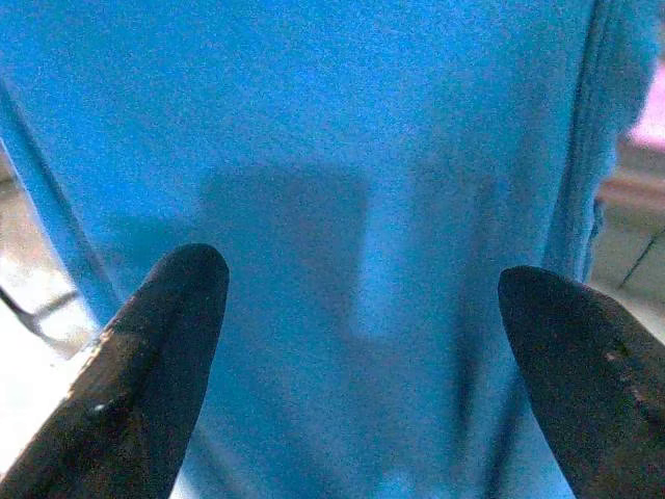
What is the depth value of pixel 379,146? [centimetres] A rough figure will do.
about 10 centimetres

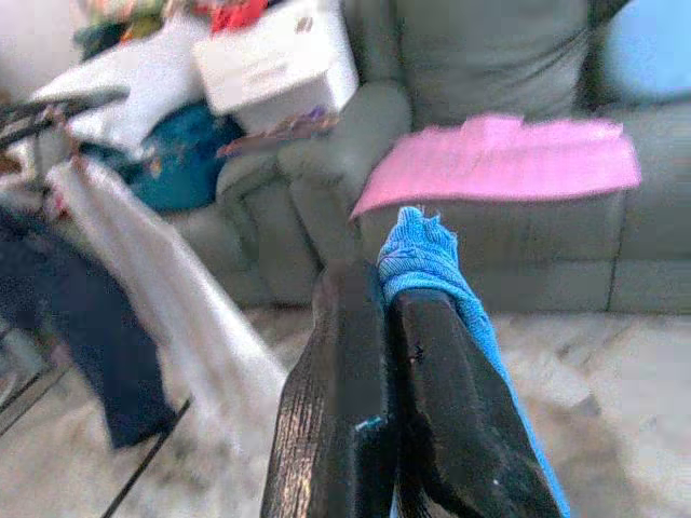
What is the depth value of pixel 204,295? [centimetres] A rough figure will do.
about 73 centimetres

